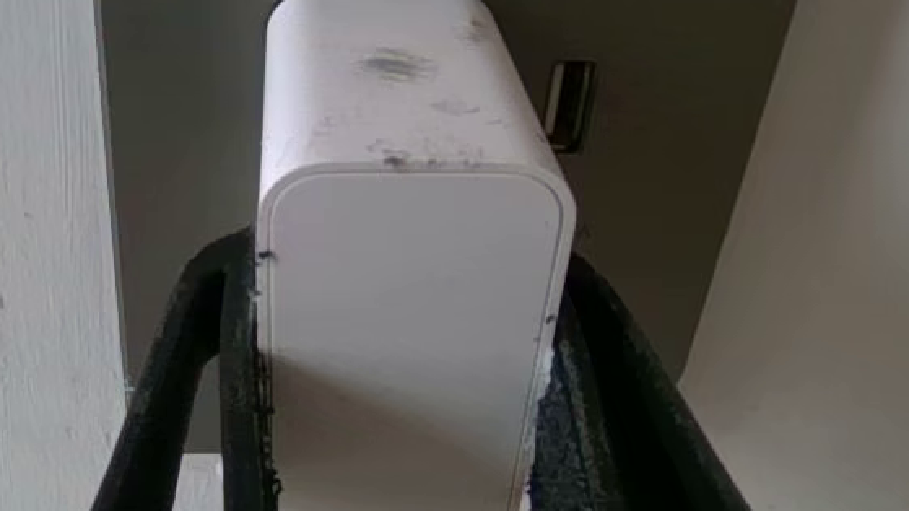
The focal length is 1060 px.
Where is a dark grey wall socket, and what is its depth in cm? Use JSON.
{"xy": [202, 41], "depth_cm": 13.5}
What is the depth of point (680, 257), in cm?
15.6
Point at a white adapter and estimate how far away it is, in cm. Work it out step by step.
Position in the image: (412, 363)
Edges: (257, 288), (561, 288)
Apparent span = 561 - 257 = 304 px
Physical span ~ 3.0 cm
Depth = focal length * physical span / apparent span = 1060 * 3.0 / 304 = 10.5 cm
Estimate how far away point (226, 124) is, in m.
0.142
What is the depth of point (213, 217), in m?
0.150
